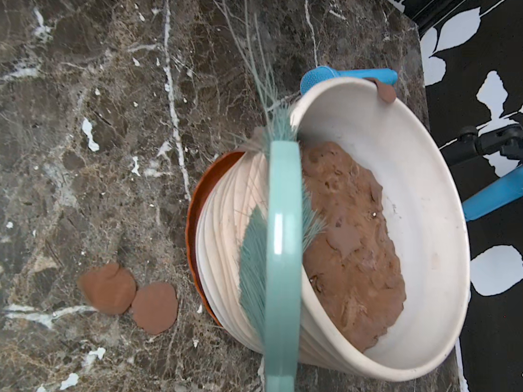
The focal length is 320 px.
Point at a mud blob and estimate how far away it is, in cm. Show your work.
Pixel: (109, 283)
Opposite edges: (97, 269), (125, 311)
Size in the image = √((125 - 97)² + (311 - 269)²) = 50 px
Physical size ≈ 4.1 cm
Distance = focal length · physical size / size in the image = 320 · 4.1 / 50 = 26.2 cm
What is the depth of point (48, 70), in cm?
28.1
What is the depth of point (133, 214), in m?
0.294
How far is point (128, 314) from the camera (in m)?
0.274
